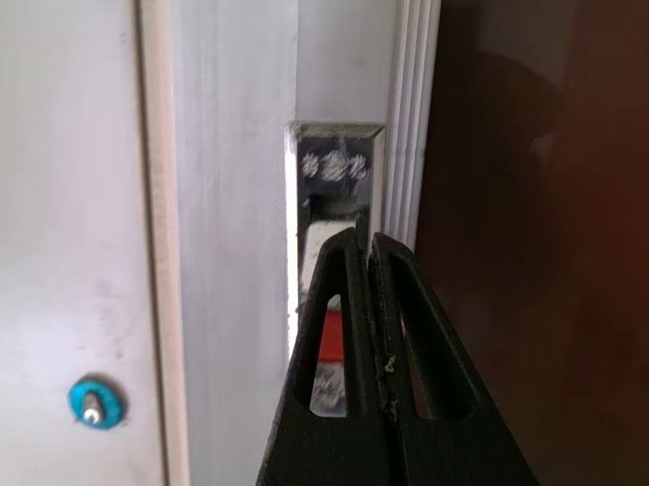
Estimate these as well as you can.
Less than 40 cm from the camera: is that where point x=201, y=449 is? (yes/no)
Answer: Yes.
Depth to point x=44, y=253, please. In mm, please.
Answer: 475
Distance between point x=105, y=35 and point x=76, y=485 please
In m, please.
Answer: 0.41
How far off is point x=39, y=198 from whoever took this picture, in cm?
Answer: 46
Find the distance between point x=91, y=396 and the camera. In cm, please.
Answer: 50
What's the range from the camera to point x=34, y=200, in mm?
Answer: 463
